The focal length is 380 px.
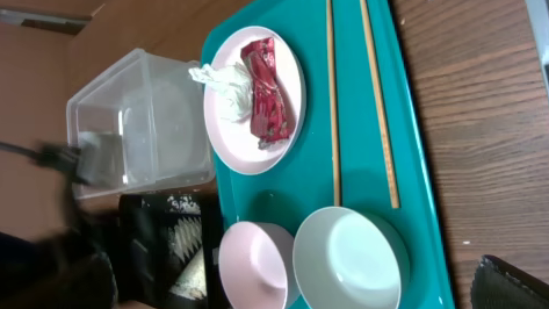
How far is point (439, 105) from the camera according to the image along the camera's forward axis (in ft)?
1.076

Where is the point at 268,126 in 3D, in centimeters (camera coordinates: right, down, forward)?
(-0.6, -3.4, 44.5)

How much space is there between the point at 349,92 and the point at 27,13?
888 millimetres

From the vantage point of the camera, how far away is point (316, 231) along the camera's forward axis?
0.388 m

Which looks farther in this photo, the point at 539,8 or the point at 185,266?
the point at 185,266

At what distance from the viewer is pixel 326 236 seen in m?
0.396

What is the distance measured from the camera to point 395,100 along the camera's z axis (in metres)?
0.354

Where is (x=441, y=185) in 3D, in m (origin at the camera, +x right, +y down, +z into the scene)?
(0.149, 0.027, 0.330)

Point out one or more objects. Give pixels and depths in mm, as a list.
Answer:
- napkin wad [233, 92]: 472 mm
- small white plate [238, 143]: 513 mm

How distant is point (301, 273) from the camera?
0.393 m

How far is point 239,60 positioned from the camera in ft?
1.628

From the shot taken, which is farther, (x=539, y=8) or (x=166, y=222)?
(x=166, y=222)

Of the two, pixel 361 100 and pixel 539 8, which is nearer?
pixel 539 8

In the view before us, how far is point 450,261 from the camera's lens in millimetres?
328

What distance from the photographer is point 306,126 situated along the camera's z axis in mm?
434

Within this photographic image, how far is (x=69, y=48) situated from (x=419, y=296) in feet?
3.401

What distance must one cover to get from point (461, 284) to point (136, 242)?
53.0 cm

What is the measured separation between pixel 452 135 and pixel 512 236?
0.093m
